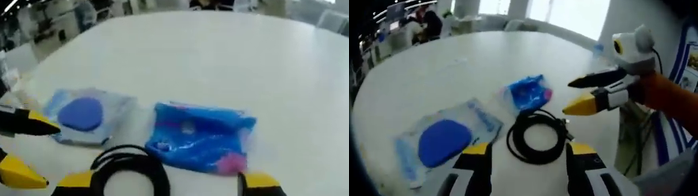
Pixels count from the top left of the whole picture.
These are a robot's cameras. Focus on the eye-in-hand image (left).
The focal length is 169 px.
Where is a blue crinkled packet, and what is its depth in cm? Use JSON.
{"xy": [201, 137], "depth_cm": 21.2}
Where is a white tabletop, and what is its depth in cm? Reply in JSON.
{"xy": [290, 72], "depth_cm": 31.7}
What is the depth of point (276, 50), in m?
0.409
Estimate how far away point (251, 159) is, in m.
0.187
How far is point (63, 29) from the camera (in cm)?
396.2
